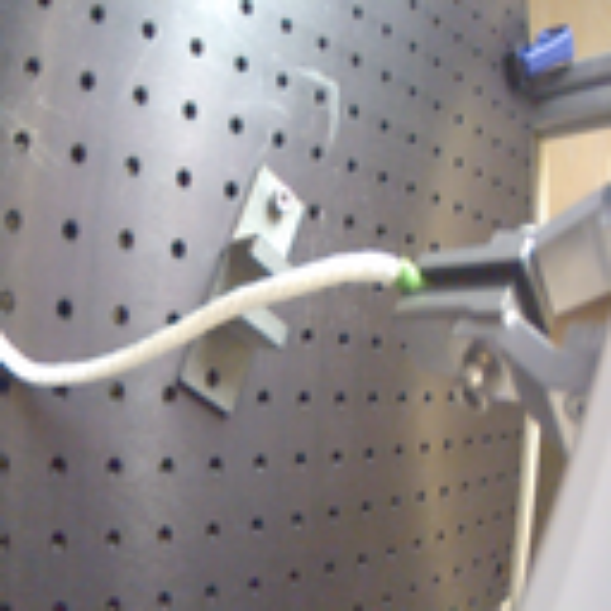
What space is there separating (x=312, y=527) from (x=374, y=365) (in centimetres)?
7.9

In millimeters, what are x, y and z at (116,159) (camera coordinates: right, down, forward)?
(-83, -48, 201)

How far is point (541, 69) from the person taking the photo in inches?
15.25

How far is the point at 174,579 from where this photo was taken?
0.710 ft

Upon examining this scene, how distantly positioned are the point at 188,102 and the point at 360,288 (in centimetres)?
12.2

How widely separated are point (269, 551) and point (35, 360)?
136 millimetres

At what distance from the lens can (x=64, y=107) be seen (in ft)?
0.611

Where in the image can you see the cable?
(217, 317)

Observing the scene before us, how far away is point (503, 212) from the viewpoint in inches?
14.74

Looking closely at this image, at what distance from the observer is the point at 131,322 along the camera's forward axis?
0.206m

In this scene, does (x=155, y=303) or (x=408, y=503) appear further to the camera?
(x=408, y=503)

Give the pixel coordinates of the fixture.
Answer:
[245, 293]

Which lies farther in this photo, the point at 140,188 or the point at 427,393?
the point at 427,393

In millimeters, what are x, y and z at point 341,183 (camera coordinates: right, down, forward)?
(17, -52, 275)

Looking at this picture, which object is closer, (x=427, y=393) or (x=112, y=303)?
(x=112, y=303)

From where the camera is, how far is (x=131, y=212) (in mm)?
205

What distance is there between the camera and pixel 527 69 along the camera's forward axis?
0.377 metres

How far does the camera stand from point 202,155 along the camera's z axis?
22.5cm

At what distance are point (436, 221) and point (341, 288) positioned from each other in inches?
3.53
